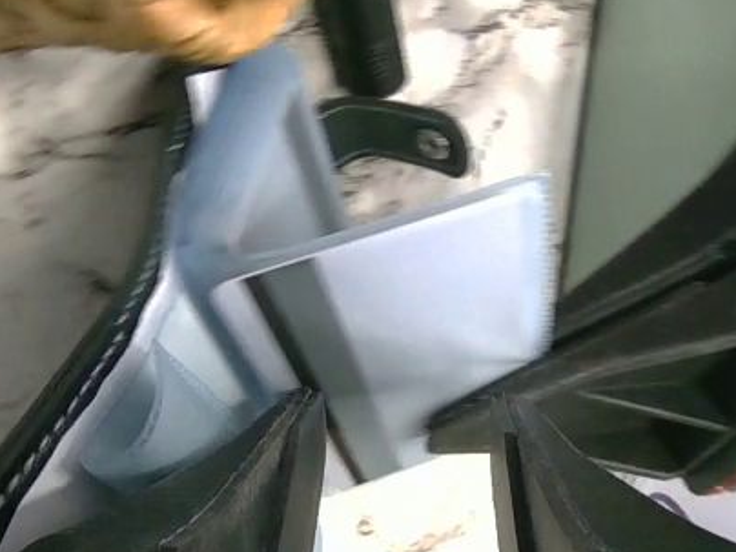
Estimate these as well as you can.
Question: For this image, is the camera closer to the point at 239,363 or not, when compared with the point at 341,73?
Answer: Yes

Question: What depth would a depth sensor at the camera report for the point at 143,159?
Answer: Roughly 0.167 m from the viewpoint.

Question: Tell me how far into the scene the point at 696,214 sits, measured from the camera.
Answer: The depth is 0.165 m.

Question: Given the point at 350,527 and the point at 92,90, return the one farther from the camera.
Answer: Probably the point at 350,527.

Question: Report the depth value at the point at 81,250.
Answer: 0.157 m or so.

